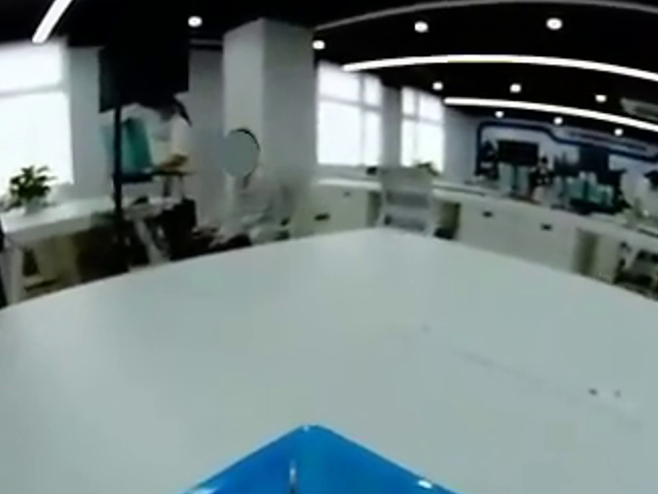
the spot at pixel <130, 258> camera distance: 2.09 meters
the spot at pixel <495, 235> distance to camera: 2.53 meters
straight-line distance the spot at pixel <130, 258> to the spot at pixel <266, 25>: 2.90 meters
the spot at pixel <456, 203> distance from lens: 2.79 meters
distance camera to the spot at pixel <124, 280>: 0.63 meters
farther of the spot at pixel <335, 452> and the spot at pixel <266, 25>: the spot at pixel <266, 25>
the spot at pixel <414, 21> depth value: 4.25 meters
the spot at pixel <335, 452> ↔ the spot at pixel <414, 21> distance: 4.95 meters
